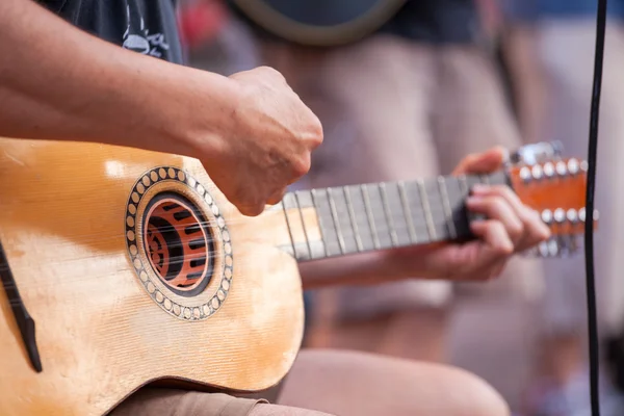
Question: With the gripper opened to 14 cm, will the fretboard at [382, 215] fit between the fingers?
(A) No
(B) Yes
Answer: B

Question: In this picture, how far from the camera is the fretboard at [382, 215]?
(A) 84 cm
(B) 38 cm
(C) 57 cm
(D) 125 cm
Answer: D

